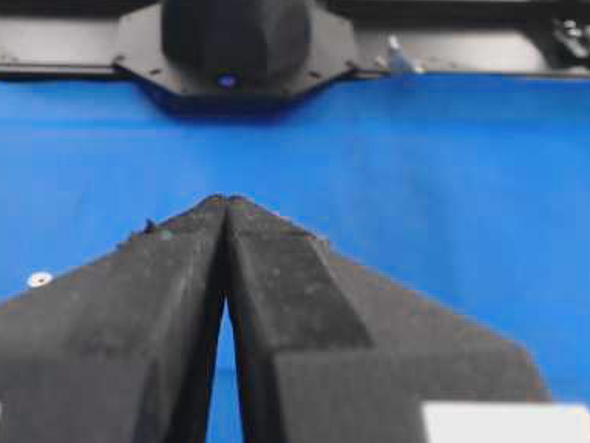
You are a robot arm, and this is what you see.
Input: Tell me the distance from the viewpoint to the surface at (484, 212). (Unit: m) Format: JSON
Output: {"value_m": 0.654}
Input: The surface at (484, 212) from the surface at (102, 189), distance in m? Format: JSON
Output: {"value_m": 0.250}
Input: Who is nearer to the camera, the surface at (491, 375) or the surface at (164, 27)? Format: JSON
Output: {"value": "surface at (491, 375)"}
